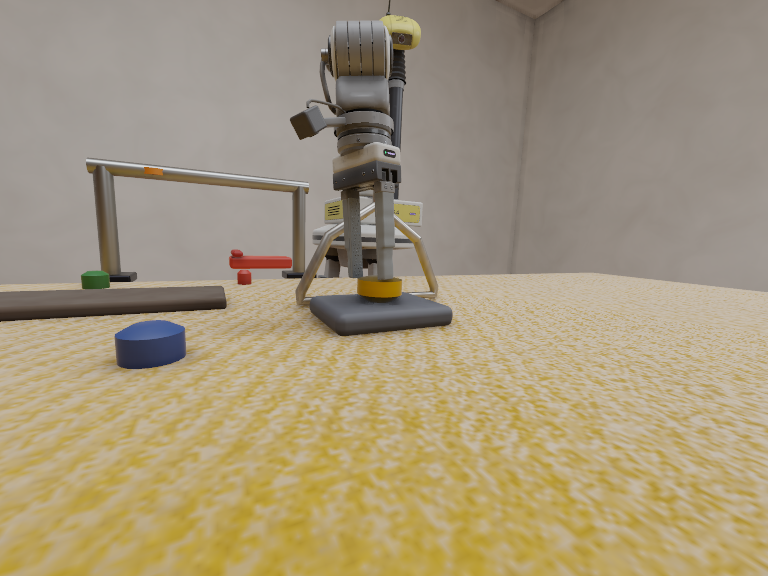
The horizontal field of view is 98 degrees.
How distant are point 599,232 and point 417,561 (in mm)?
3705

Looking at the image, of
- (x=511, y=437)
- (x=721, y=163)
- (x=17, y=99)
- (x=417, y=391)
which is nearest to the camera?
(x=511, y=437)

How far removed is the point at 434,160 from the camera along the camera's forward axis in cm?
338.7

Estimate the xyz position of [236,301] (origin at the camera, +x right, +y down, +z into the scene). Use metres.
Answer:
(-0.219, 0.020, 0.496)

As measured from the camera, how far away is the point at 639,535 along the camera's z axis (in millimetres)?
121

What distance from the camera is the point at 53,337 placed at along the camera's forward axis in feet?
1.007

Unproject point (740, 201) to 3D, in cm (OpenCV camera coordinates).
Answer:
(245.8, -59.6, 230.8)

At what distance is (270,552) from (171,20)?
322.2cm

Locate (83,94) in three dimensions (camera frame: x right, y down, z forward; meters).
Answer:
(-1.923, -1.238, 2.142)

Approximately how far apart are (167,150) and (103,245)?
7.295 feet

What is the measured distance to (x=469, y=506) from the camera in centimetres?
13.1

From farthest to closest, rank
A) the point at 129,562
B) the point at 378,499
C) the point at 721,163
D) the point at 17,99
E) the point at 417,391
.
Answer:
the point at 721,163
the point at 17,99
the point at 417,391
the point at 378,499
the point at 129,562

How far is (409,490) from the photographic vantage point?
138 mm

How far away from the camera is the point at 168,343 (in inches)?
10.04

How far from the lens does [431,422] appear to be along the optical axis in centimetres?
19.0

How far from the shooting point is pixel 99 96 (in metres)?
2.178

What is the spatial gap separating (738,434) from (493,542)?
0.180 m

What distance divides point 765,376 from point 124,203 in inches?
118.62

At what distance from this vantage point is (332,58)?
363 mm

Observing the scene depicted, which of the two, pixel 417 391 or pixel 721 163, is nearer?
pixel 417 391

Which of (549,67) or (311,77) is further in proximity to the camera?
(549,67)

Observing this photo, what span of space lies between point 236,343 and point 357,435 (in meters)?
0.185

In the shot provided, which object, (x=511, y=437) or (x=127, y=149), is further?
(x=127, y=149)
